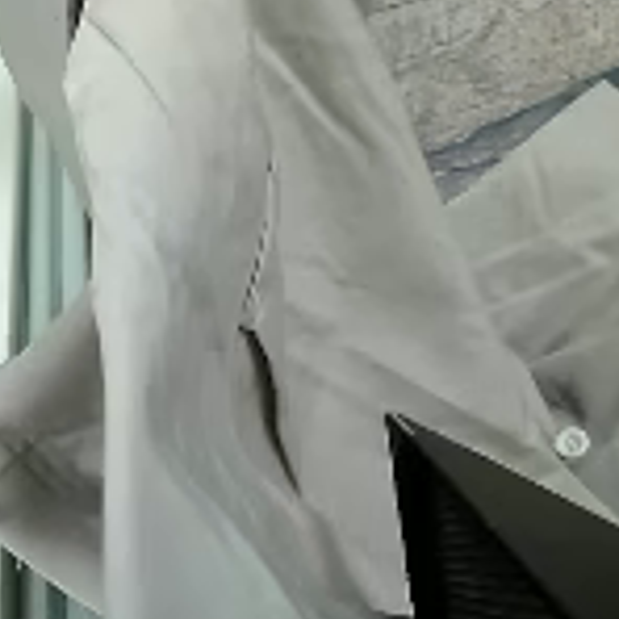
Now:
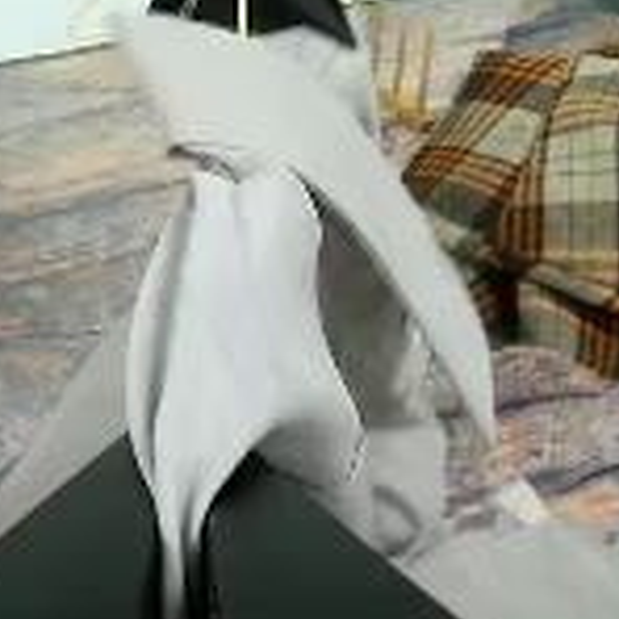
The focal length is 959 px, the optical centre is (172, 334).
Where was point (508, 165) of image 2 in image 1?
out of view
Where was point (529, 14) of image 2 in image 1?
out of view
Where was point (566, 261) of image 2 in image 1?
out of view
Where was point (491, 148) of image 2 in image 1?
out of view
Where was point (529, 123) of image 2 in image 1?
out of view
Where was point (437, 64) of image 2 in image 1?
out of view
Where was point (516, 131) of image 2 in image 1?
out of view
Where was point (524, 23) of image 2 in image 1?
out of view
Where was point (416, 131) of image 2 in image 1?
out of view
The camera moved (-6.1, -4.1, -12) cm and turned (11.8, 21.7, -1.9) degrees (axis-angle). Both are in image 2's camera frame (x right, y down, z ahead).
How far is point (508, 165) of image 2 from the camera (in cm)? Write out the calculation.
Same point in image 1: out of view, so can't triangulate
Depth ≈ 74.5 cm
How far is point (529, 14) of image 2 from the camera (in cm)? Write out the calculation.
Same point in image 1: out of view, so can't triangulate
Depth ≈ 110.9 cm
